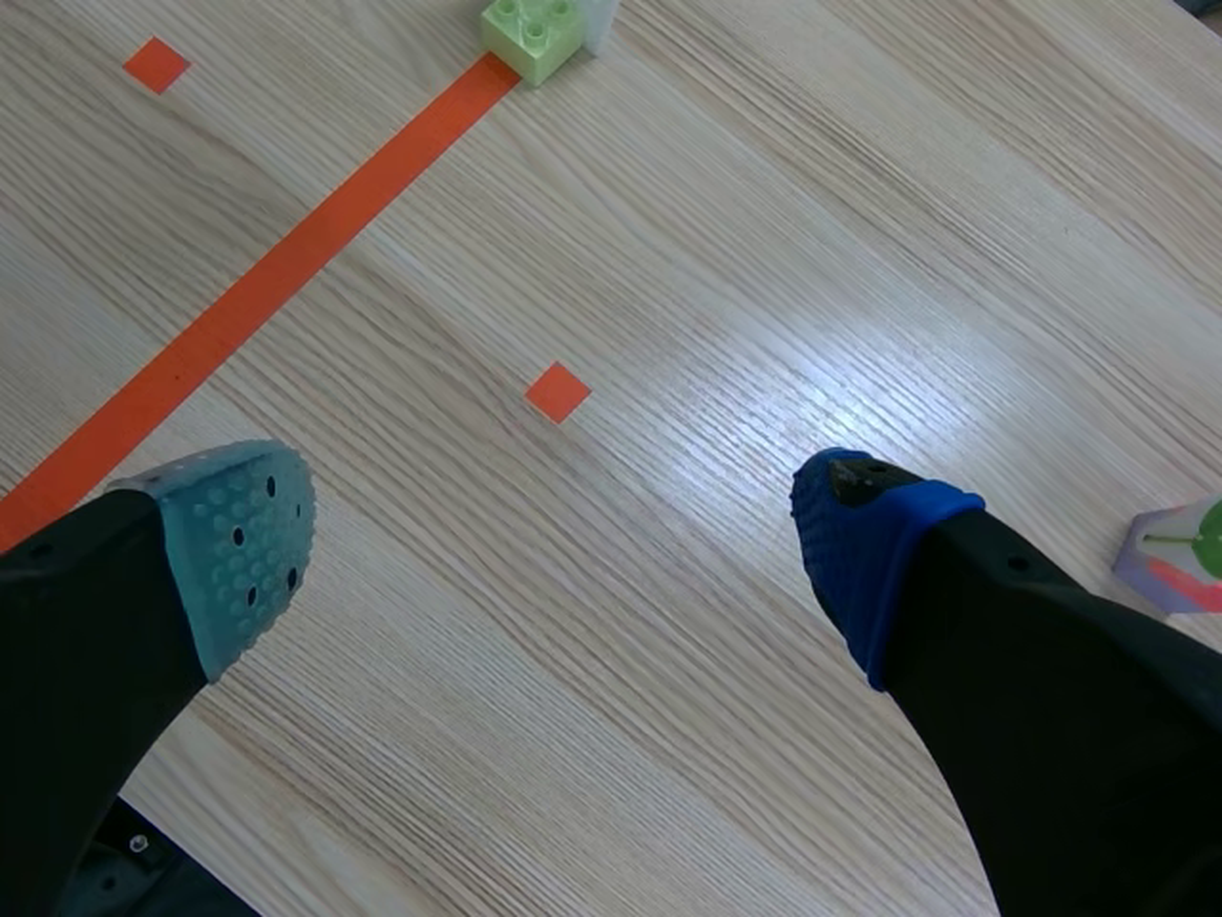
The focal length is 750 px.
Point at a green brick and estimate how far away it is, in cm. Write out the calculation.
Pixel: (531, 37)
Opposite edges: (484, 42), (581, 42)
Size in pixels = 581 - 484 = 97 px
Physical size: about 4.4 cm
Distance from the camera = focal length * physical size / size in pixels = 750 * 4.4 / 97 = 34.0 cm
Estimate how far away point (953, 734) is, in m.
0.090
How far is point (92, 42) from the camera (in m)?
0.315
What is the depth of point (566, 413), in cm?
30.9
